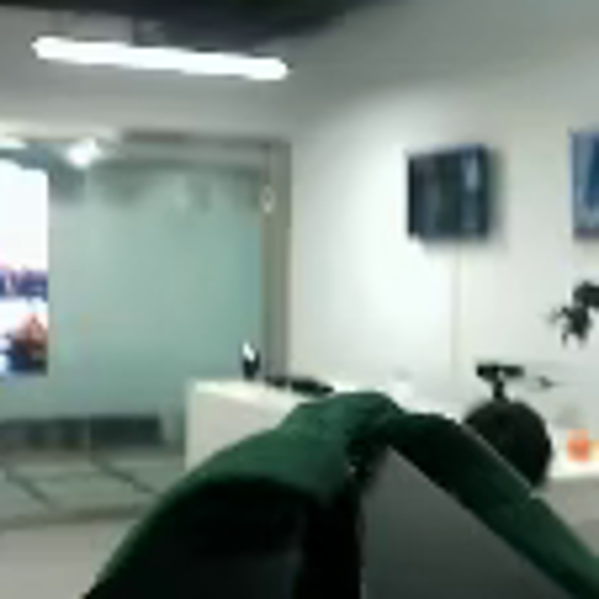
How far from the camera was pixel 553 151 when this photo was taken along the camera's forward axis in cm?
434.2

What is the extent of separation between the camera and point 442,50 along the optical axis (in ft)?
16.12

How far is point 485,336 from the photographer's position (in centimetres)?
466.5

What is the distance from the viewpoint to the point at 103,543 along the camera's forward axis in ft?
15.91

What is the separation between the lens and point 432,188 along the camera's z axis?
4.94 m

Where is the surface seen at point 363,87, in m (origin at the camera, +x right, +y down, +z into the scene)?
(0.271, -0.905, 5.401)

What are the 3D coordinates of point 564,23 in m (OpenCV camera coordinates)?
(0.903, -0.941, 4.304)

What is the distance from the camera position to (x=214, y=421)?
4.60 m

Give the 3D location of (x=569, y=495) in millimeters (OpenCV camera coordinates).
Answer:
(699, 507, 3312)

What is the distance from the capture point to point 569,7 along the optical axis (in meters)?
4.28

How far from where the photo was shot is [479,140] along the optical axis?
469.0 centimetres

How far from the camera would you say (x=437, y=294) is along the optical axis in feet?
16.14
